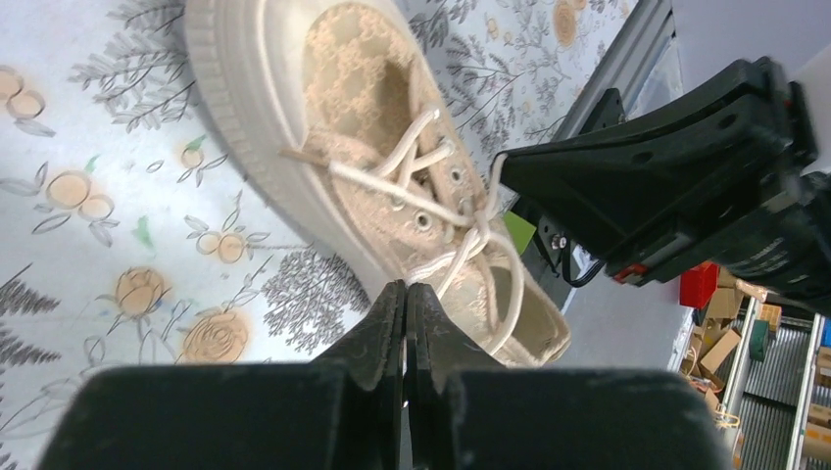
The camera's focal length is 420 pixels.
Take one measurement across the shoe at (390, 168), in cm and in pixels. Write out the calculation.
True span ≈ 8.5 cm
Edges: (296, 221), (455, 132)
Span in the image = √((455 - 296)² + (221 - 132)²) = 182 px
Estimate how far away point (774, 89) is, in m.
0.166
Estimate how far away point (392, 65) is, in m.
0.187
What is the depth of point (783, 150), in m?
0.153
